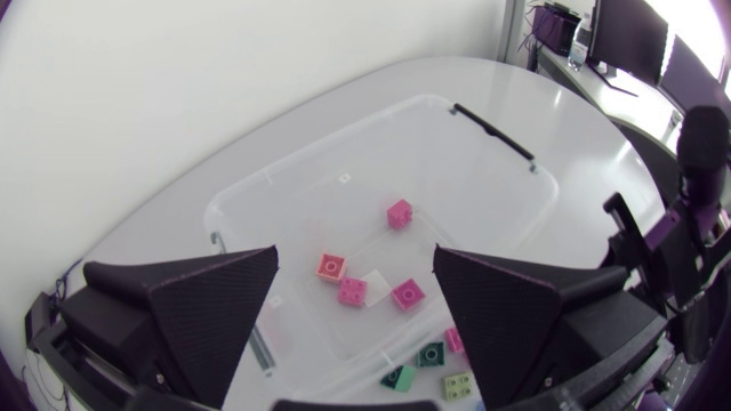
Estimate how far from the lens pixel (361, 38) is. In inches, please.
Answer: 23.9 in.
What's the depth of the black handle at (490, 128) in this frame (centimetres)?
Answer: 23.3 cm.
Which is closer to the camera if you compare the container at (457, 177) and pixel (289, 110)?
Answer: The container at (457, 177).
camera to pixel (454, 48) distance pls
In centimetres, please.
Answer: 89.3 cm.
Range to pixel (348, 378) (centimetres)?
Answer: 11.6 cm.
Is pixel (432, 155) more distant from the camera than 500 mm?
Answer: No.
